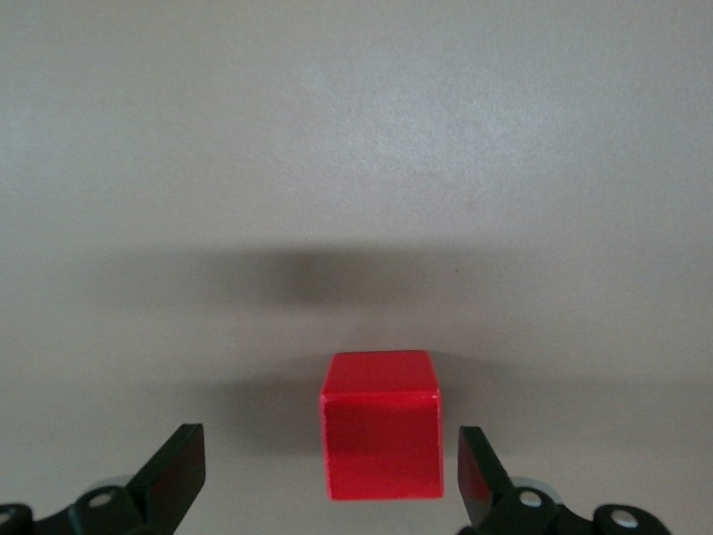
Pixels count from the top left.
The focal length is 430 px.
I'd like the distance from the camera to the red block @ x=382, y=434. Somewhere near 17 centimetres.
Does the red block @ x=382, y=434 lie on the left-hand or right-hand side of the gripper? Hmm, right.
